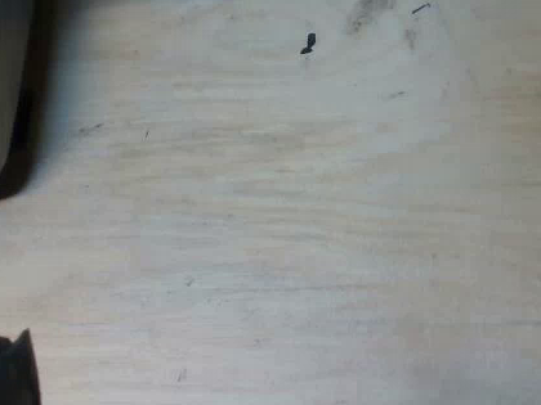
Determine whether the point at [222, 41] is positioned farther from the camera than the point at [530, 185]. Answer in JSON. -> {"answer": true}
Could you figure out which of the point at [356, 14] and the point at [92, 301] is farther away? Answer in JSON. -> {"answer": "point at [356, 14]"}
Give the depth of the point at [242, 57] relative to the camera. (Unit: centimetres) Answer in JSON. -> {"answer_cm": 37.1}
depth of the point at [345, 167]
(Unit: centimetres) Answer in JSON. -> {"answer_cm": 33.0}
Depth reading at the point at [416, 130]? (Unit: centimetres) Answer in JSON. -> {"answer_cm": 33.4}
